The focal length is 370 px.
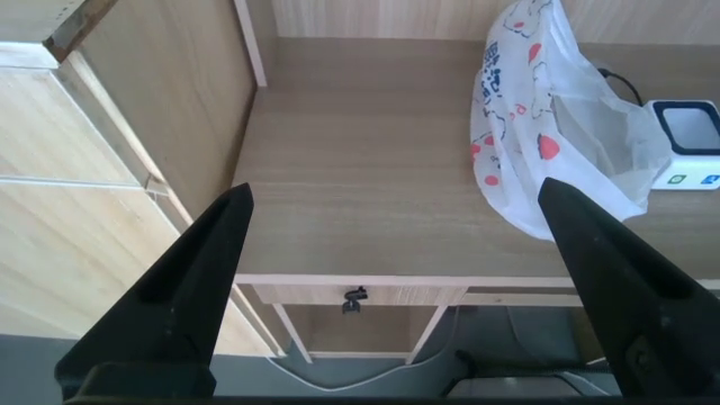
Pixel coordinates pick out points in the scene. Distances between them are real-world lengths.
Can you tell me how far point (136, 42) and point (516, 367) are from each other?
3.737 feet

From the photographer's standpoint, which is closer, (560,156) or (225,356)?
(560,156)

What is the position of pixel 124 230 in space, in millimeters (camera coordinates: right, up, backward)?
(-268, -20, -434)

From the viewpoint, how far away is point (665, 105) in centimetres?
50.2

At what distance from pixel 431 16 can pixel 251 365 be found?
38.20 inches

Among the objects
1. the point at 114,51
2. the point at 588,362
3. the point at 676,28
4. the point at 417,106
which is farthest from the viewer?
the point at 588,362

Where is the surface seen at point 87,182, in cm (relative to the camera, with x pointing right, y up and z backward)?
(-25.6, 2.9, -35.6)

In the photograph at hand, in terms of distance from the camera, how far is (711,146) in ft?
1.558

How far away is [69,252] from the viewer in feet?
1.655

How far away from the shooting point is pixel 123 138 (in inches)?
12.69

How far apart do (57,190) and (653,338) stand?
0.468 m

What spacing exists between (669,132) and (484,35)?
34.1cm

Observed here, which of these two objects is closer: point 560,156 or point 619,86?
point 560,156

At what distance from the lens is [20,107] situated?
0.912 feet

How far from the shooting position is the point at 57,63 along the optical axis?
24.2 centimetres

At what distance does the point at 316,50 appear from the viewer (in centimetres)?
66.5

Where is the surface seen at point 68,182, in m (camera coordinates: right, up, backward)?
(-0.276, 0.029, -0.359)

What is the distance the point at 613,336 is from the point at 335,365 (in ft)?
3.435

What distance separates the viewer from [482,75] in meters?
0.510

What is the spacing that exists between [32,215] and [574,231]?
531mm

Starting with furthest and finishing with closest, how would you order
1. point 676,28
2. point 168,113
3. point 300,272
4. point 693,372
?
point 676,28, point 300,272, point 168,113, point 693,372

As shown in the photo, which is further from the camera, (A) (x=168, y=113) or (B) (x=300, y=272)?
(B) (x=300, y=272)

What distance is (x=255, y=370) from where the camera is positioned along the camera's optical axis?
1045mm
